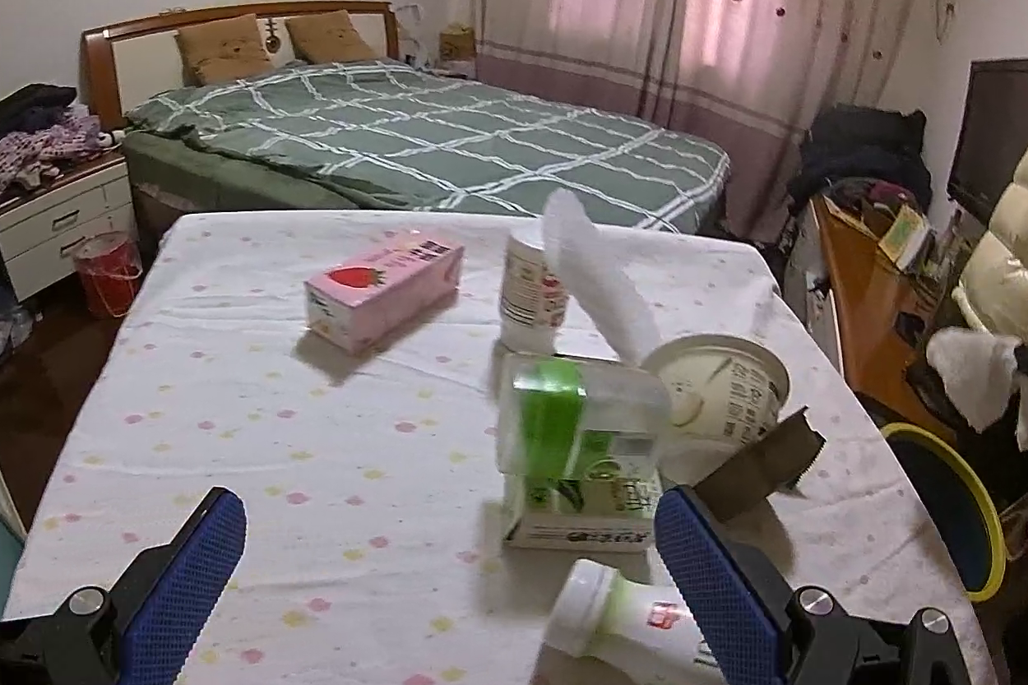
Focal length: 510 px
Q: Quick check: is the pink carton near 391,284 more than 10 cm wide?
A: No.
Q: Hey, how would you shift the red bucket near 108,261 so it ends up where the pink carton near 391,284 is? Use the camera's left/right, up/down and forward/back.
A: Right by 113.8 cm / down by 28.5 cm / back by 113.6 cm.
